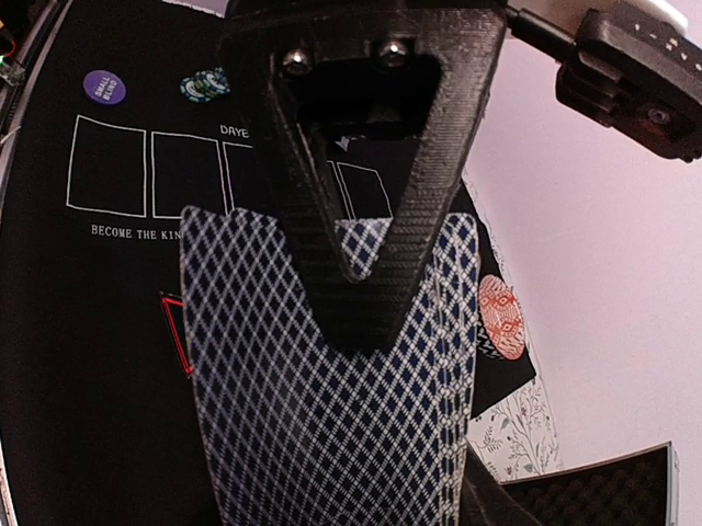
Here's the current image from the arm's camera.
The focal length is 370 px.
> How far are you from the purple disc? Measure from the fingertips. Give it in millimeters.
372
